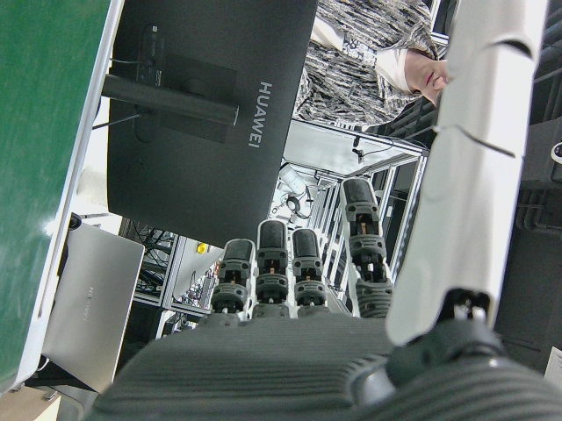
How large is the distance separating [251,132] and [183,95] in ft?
0.417

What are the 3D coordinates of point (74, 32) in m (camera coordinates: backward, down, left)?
(-0.227, -0.101, 0.116)

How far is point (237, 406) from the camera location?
90mm

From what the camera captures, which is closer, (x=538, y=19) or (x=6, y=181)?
(x=538, y=19)

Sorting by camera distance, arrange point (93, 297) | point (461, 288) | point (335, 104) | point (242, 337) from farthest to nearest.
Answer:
1. point (335, 104)
2. point (93, 297)
3. point (242, 337)
4. point (461, 288)

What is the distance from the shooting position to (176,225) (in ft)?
2.525

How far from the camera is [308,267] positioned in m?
0.233

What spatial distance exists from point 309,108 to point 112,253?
91.3 centimetres

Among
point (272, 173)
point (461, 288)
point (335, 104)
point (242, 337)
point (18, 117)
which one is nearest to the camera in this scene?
point (461, 288)

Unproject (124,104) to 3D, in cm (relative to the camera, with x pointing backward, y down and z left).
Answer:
(-70.9, -19.0, 27.5)

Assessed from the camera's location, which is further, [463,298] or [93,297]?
[93,297]

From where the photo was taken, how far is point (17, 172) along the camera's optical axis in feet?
0.701

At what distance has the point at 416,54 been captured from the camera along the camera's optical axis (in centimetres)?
129.3

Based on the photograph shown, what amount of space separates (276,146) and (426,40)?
0.888 metres

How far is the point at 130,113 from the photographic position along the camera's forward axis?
2.332 ft

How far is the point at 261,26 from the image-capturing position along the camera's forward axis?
0.618m

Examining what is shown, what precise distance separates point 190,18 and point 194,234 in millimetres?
369

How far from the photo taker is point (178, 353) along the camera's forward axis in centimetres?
10.2

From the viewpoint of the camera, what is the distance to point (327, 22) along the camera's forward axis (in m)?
1.265

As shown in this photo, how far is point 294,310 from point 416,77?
1.245m

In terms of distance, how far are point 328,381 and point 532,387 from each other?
1.50 inches

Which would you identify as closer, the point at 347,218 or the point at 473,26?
the point at 473,26

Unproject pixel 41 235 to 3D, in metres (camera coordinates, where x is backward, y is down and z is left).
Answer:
(-0.249, 0.013, 0.147)
